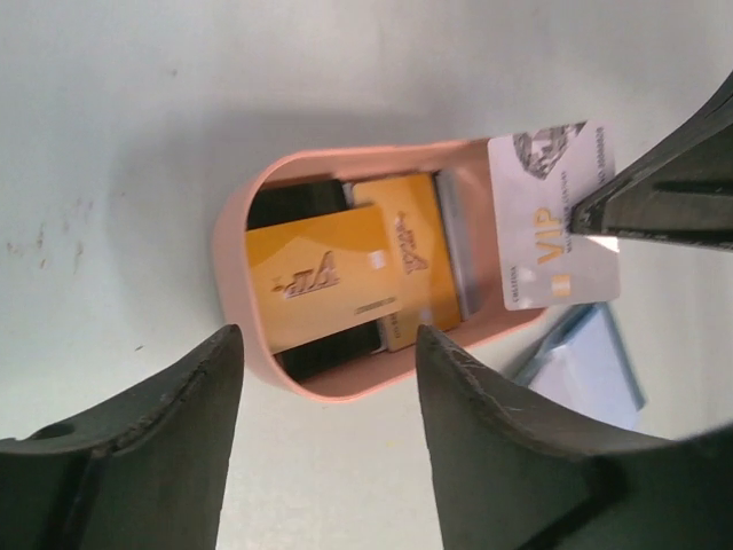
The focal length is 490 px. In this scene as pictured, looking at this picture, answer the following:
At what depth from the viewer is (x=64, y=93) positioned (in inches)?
7.15

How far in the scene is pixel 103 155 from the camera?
0.618 feet

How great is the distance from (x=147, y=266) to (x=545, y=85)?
31.1 centimetres

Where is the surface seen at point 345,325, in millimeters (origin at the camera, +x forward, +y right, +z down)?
(231, -10, 24)

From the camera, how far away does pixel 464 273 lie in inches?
11.57

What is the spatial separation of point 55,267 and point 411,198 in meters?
0.171

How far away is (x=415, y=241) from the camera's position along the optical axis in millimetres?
265

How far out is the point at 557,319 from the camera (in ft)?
1.157

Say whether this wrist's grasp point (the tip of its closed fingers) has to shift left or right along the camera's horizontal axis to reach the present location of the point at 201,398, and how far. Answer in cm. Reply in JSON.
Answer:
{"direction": "left", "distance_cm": 2.2}

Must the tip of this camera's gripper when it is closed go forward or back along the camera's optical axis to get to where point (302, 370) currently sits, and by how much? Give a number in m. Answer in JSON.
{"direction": "forward", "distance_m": 0.071}

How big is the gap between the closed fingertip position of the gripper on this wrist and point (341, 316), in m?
0.081

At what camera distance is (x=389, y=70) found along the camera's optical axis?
11.06 inches

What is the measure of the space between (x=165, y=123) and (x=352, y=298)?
0.371 ft

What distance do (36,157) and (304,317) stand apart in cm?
12.2

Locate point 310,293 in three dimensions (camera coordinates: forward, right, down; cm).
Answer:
(22.2, -2.5, 0.9)

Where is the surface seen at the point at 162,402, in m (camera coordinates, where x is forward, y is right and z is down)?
(0.085, -0.036, 0.023)

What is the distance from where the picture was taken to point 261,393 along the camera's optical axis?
220 millimetres

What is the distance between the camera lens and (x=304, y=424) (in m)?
0.231

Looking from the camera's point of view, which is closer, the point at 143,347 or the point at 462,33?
the point at 143,347

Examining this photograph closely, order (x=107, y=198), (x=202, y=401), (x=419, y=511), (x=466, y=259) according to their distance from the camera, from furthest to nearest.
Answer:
(x=466, y=259) > (x=419, y=511) > (x=107, y=198) > (x=202, y=401)

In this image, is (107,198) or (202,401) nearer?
(202,401)

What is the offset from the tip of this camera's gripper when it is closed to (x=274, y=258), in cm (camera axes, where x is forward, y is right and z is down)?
(6.4, -2.9, -2.6)

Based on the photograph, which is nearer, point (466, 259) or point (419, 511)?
point (419, 511)

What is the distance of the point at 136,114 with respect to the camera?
197 millimetres

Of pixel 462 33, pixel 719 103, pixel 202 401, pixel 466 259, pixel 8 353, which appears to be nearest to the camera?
pixel 202 401

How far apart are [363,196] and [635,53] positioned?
35.5 cm

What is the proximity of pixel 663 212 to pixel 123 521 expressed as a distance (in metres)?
0.237
